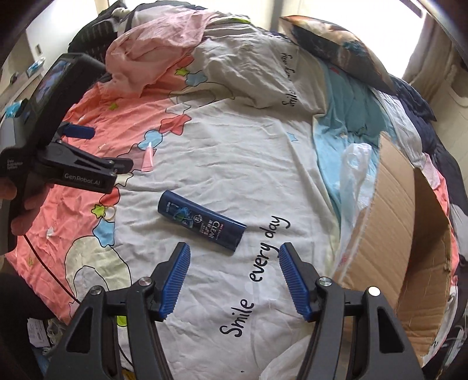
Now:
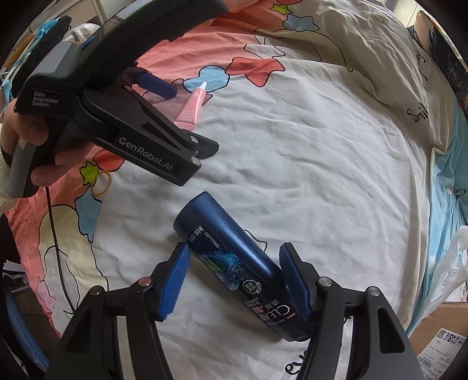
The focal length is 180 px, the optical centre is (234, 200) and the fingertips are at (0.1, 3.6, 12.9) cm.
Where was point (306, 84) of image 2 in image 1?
[205, 122]
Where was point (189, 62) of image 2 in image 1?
[137, 132]
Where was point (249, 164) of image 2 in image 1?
[185, 176]
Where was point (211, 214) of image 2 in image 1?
[172, 196]
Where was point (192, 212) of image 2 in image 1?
[163, 199]
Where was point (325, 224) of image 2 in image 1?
[232, 188]
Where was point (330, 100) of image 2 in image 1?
[221, 126]
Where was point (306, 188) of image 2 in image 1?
[215, 176]
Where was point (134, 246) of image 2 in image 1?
[139, 235]
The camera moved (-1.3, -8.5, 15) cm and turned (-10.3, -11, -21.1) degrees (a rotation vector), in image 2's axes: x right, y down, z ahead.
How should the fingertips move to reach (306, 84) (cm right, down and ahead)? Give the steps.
In image 1: (205, 122)
Lens distortion: too large to triangulate
Estimated depth ≈ 18.6 cm
Right of the camera ≈ 9.5 cm
Down from the camera ≈ -15.1 cm
From the fingertips = (right, down, depth) - fingertips = (9.5, -15.1, 18.6) - (0.1, 3.6, 12.9) = (9.4, -18.7, 5.7) cm
Is that point where the fingertips would close? no
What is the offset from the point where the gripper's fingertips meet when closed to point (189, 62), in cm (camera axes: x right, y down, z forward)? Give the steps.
In image 1: (137, 132)
Lens distortion: too large to triangulate
Estimated depth ≈ 20.0 cm
Right of the camera ≈ -6.5 cm
Down from the camera ≈ -20.0 cm
From the fingertips = (right, down, depth) - fingertips = (-6.5, -20.0, 20.0) - (0.1, 3.6, 12.9) = (-6.6, -23.6, 7.1) cm
Is that point where the fingertips would close? no
